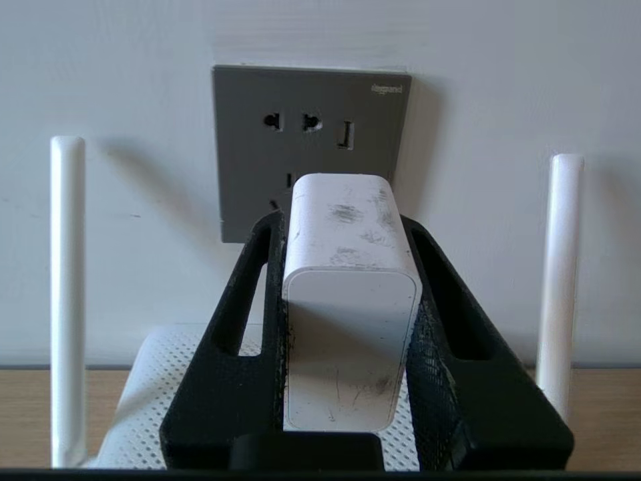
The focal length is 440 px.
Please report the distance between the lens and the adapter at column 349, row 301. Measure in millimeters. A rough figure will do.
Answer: 94
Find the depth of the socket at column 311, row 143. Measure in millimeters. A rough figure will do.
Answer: 203
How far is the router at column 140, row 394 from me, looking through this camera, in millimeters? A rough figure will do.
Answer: 233
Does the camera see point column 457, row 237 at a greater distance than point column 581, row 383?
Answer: No
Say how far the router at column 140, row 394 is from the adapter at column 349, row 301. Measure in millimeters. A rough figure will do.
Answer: 189
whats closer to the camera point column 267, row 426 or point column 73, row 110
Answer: point column 267, row 426
